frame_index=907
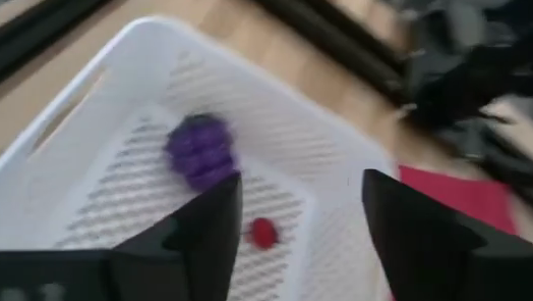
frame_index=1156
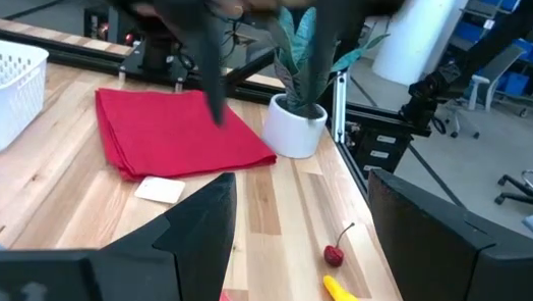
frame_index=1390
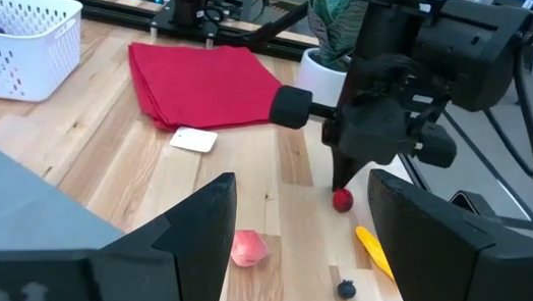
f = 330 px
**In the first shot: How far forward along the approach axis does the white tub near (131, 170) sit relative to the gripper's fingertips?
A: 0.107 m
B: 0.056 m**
A

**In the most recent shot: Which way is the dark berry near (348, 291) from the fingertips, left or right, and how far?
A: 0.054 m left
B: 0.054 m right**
B

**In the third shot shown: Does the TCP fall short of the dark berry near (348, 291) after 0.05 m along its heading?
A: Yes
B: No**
A

